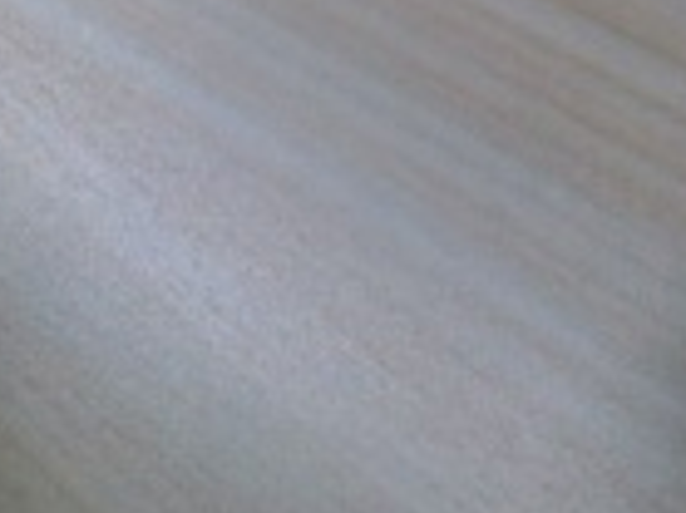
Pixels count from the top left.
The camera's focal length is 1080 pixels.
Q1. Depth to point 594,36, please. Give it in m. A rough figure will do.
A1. 0.12 metres.

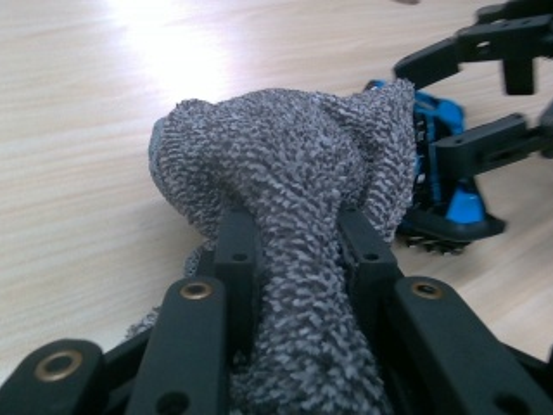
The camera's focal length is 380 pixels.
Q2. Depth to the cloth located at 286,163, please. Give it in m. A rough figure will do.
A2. 0.10 metres.

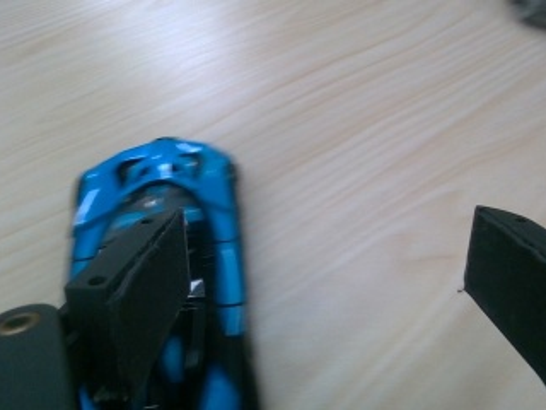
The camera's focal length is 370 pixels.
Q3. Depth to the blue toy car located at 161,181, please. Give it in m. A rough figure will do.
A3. 0.16 metres.

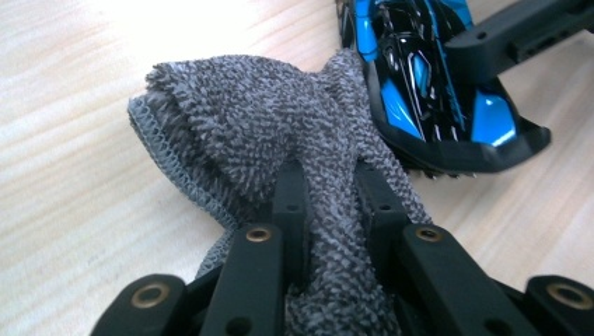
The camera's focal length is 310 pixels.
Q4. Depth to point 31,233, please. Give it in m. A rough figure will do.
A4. 0.11 metres.

